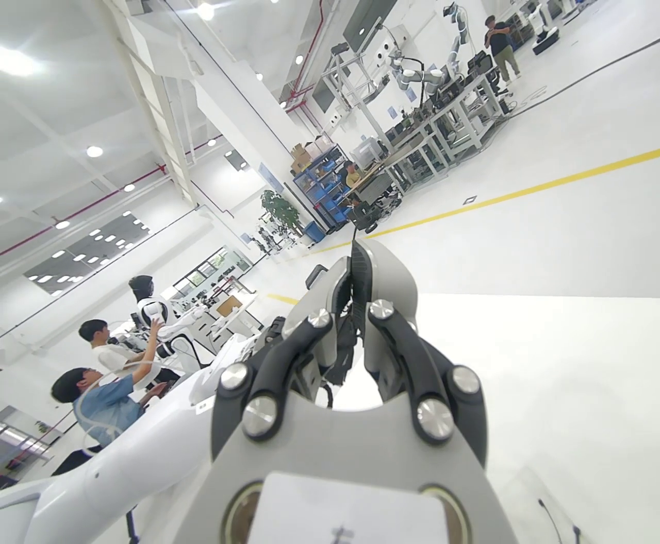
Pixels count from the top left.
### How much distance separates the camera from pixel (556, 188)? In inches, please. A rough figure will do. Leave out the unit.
67

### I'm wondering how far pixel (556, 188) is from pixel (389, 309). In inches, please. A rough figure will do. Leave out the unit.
90

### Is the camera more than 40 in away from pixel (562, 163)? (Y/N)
Y

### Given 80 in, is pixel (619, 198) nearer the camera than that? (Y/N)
Y

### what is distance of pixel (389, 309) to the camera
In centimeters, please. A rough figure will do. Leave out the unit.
8

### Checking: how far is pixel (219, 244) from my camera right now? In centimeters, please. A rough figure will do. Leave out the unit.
608

